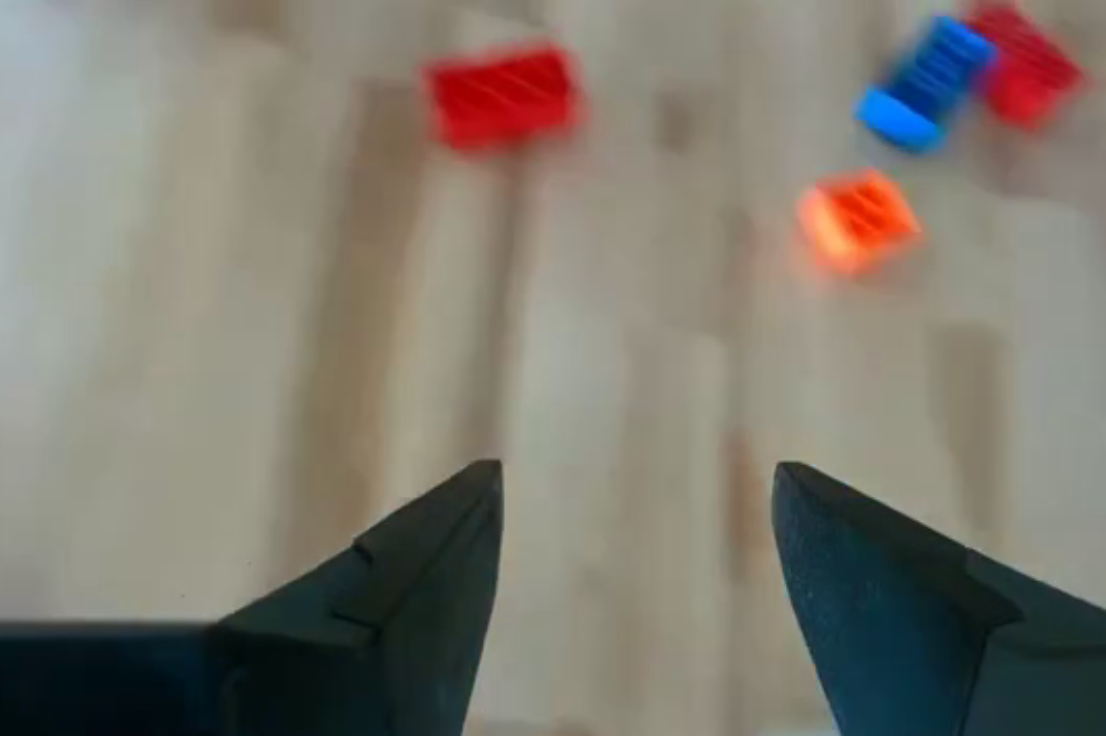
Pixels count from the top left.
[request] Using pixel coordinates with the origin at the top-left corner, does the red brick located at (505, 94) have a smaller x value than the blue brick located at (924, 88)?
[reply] Yes
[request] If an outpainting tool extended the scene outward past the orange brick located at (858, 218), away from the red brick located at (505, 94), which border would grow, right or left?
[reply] Right
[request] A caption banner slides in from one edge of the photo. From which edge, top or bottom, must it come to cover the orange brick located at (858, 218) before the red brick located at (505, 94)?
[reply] Bottom
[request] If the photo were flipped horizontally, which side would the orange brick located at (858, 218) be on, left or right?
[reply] Left
